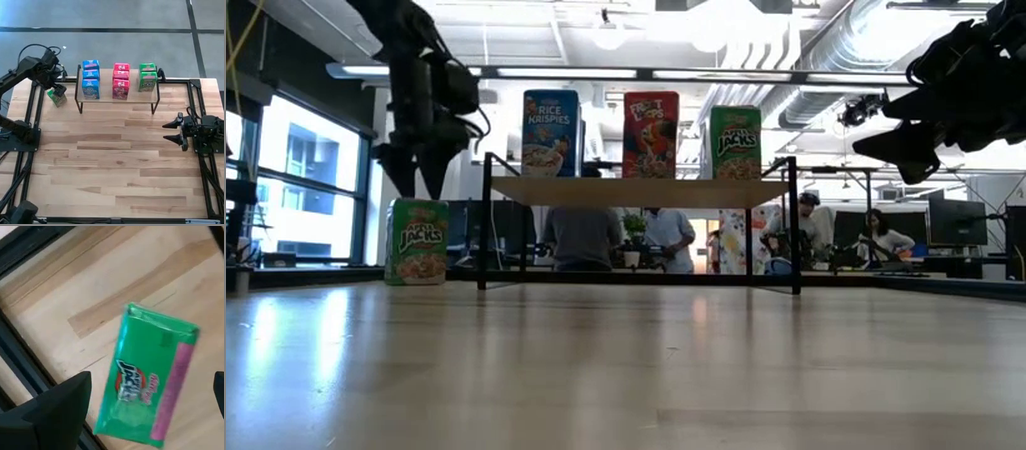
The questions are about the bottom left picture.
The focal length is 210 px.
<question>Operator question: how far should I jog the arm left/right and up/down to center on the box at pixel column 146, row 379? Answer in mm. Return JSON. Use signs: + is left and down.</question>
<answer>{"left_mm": 5, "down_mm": -4}</answer>
